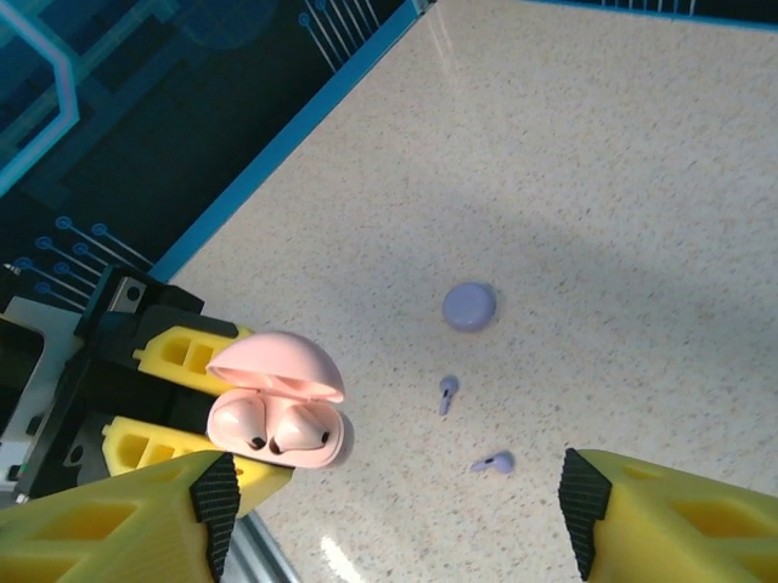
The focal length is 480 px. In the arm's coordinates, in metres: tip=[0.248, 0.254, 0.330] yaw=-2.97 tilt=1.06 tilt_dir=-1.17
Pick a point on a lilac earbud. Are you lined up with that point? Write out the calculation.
Lilac earbud: at (503, 462)
Spot straight below the gripper: (561, 558)
Offset right in the image ≈ -0.032 m
Offset up in the image ≈ 0.069 m
Image right, in the arm's axes = (cos(yaw), sin(yaw)) = (cos(-2.97), sin(-2.97)) = (-0.985, -0.171)
Image up, in the arm's axes = (-sin(yaw), cos(yaw)) = (0.171, -0.985)
Move = offset right × image right + offset up × image up = -0.032 × (-0.985, -0.171) + 0.069 × (0.171, -0.985) = (0.043, -0.062) m
Target = tip + move = (0.248, 0.254) + (0.043, -0.062) = (0.291, 0.192) m
Length of the move = √(0.043² + (-0.062)²) = 0.075 m
Lined up (within 0.02 m)? 0.075 ≥ 0.02, so no
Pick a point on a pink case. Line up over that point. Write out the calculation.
Pink case: at (280, 371)
Spot straight below the gripper: (561, 558)
Offset right in the image ≈ -0.047 m
Offset up in the image ≈ 0.039 m
Image right, in the arm's axes = (cos(yaw), sin(yaw)) = (cos(-2.97), sin(-2.97)) = (-0.985, -0.171)
Image up, in the arm's axes = (-sin(yaw), cos(yaw)) = (0.171, -0.985)
Move = offset right × image right + offset up × image up = -0.047 × (-0.985, -0.171) + 0.039 × (0.171, -0.985) = (0.053, -0.030) m
Target = tip + move = (0.248, 0.254) + (0.053, -0.030) = (0.301, 0.224) m
Length of the move = √(0.053² + (-0.030)²) = 0.061 m
Lined up before the move (within 0.02 m)? 0.061 ≥ 0.02, so no
